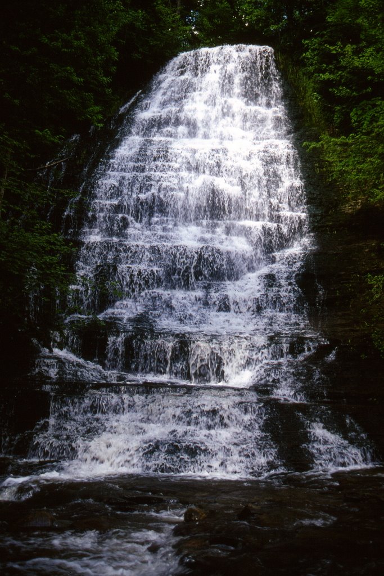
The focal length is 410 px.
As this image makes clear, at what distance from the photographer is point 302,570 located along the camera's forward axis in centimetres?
333

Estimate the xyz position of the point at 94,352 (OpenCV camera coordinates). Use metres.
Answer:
(-2.22, 1.48, 9.36)

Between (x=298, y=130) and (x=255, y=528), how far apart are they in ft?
52.5

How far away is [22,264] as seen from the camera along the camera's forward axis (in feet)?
20.9

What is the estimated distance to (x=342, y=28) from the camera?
54.2 ft

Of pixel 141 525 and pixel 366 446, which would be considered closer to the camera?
pixel 141 525

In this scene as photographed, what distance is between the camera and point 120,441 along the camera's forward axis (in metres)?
6.85

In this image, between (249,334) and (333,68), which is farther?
(333,68)

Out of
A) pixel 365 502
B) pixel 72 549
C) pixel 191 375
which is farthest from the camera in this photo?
pixel 191 375

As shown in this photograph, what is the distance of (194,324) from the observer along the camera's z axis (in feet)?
34.9

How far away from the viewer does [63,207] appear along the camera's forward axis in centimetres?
1449

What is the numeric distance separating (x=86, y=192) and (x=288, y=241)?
744 cm

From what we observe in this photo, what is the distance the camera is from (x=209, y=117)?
18562 mm

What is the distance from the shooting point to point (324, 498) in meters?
5.15

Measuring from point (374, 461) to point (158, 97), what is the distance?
18.8 metres

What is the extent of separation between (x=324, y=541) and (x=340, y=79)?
15697 millimetres

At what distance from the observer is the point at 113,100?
20172 mm

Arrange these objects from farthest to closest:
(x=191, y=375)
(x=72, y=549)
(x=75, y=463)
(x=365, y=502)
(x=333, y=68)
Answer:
1. (x=333, y=68)
2. (x=191, y=375)
3. (x=75, y=463)
4. (x=365, y=502)
5. (x=72, y=549)

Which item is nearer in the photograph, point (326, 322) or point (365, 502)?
point (365, 502)

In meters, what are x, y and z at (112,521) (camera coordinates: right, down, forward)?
(-0.87, 2.56, 4.51)

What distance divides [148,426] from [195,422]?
32.3 inches

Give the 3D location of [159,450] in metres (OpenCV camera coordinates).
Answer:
(-0.53, 2.64, 6.67)

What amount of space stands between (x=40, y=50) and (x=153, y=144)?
7567mm
